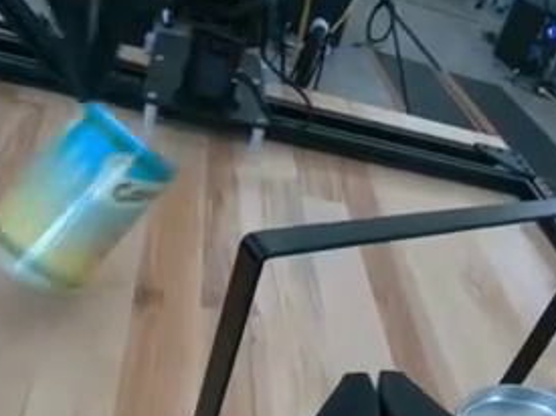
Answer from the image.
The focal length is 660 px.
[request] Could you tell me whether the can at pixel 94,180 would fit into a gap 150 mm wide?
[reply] yes
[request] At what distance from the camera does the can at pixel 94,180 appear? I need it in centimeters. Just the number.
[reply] 35.4
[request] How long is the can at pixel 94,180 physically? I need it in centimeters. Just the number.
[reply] 10.2
